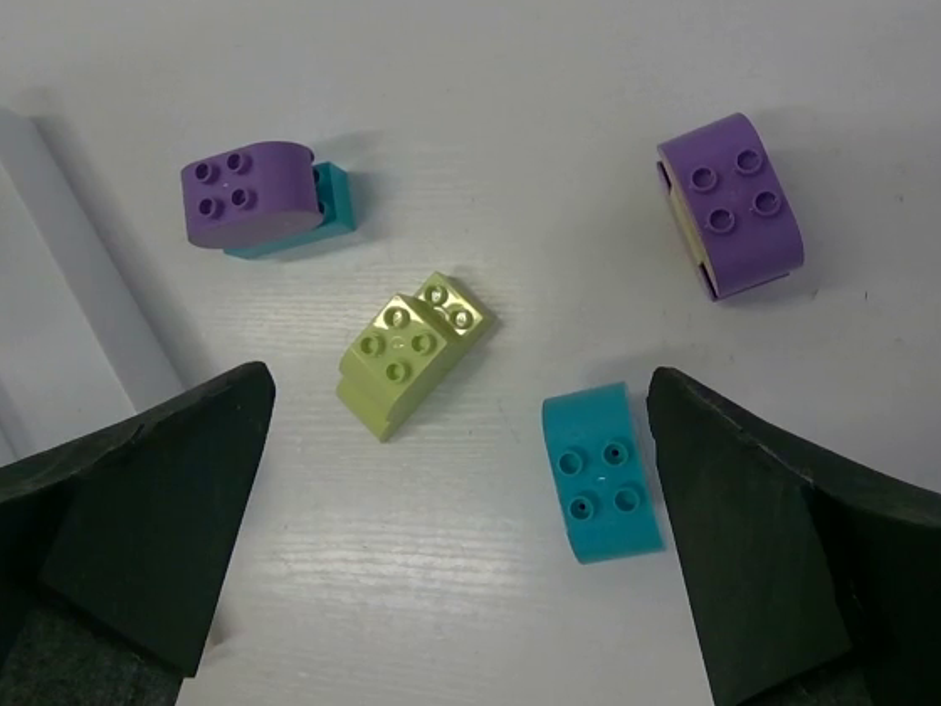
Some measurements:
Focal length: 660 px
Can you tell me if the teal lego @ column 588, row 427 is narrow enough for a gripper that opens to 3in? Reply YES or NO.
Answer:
YES
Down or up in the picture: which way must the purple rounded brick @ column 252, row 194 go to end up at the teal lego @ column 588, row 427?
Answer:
down
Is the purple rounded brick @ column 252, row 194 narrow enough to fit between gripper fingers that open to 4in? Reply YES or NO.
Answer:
YES
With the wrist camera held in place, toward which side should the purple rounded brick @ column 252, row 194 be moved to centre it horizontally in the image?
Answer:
right
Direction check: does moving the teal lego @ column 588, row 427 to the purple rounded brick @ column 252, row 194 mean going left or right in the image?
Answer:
left
